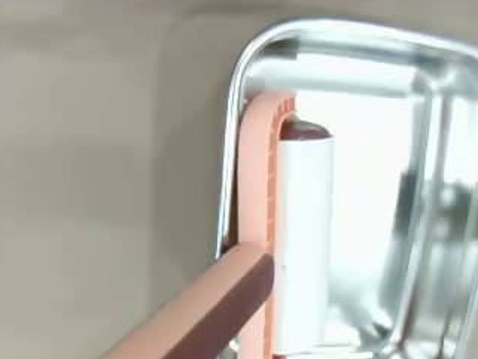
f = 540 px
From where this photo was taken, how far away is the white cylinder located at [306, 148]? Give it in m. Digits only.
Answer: 0.211
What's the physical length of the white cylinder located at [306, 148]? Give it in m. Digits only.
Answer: 0.102
